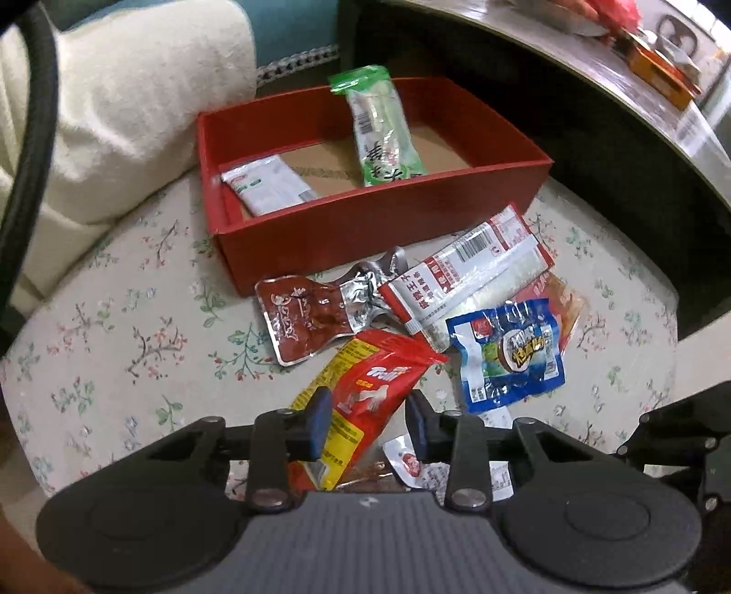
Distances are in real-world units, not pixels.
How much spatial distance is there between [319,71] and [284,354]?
1.216ft

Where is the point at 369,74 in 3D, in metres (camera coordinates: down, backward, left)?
(-0.254, -0.291, -0.002)

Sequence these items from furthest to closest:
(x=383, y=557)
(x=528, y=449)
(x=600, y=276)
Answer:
(x=600, y=276), (x=528, y=449), (x=383, y=557)

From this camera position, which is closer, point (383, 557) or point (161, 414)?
point (383, 557)

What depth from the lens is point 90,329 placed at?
212 mm

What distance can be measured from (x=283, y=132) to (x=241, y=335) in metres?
0.23

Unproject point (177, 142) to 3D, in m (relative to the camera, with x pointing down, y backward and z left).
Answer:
(-0.163, -0.251, 0.178)

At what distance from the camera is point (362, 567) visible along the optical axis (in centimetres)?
4.3

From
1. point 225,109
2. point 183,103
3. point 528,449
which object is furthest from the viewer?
point 225,109

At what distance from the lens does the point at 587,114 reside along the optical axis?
247 mm

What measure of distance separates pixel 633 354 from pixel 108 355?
463 millimetres

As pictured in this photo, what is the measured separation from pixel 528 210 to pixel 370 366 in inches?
10.58

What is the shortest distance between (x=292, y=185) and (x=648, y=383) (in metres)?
0.39

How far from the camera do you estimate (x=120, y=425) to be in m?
0.18

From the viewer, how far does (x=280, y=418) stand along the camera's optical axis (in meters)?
0.10

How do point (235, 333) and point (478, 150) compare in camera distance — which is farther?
point (478, 150)

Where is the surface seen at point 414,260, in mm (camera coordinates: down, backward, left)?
(-45, -267, -37)

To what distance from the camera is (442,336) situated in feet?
0.74

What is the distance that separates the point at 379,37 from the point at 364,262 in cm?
32.0

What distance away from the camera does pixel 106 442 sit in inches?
6.95

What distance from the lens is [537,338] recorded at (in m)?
0.22

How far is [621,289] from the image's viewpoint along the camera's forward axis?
286 mm
